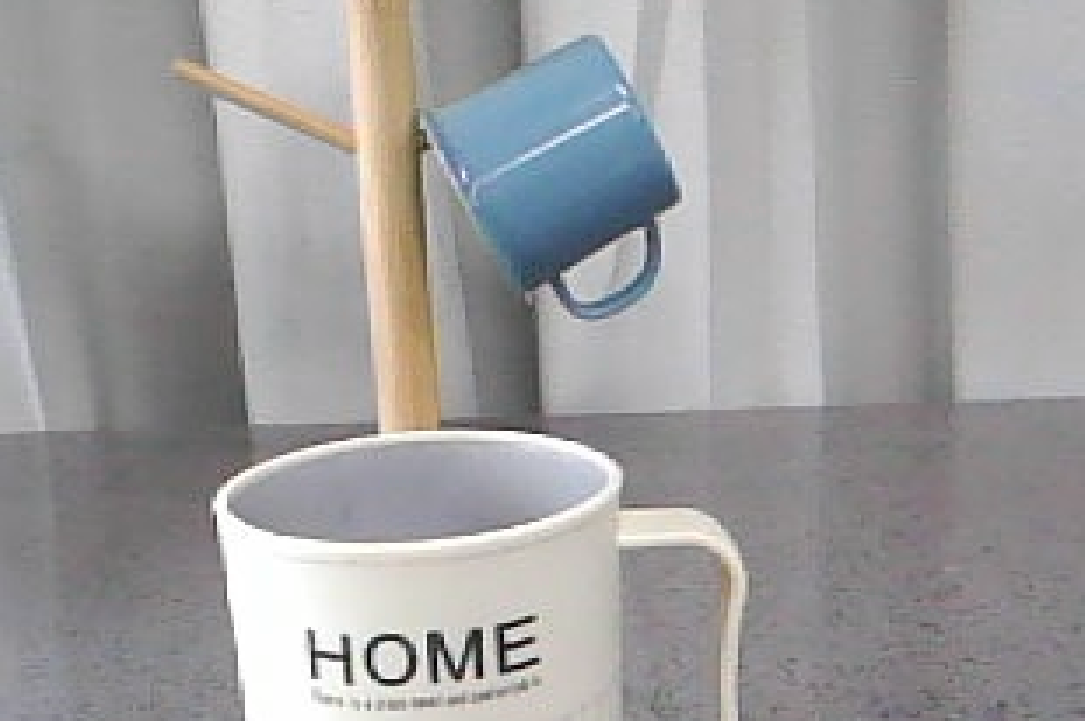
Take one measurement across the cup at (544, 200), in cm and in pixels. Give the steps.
Actual span ≈ 6.9 cm
Edges: (480, 233), (658, 144)
Span in the image = √((658 - 480)² + (233 - 144)²) = 199 px
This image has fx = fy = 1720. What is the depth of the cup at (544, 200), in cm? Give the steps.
Distance = focal length · actual span / span in the image = 1720 · 6.9 / 199 = 59.6 cm
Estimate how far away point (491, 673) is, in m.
0.33
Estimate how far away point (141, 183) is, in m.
0.78
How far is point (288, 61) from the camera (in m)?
0.75
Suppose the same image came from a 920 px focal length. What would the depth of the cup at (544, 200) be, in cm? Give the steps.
Distance = focal length · actual span / span in the image = 920 · 6.9 / 199 = 31.9 cm
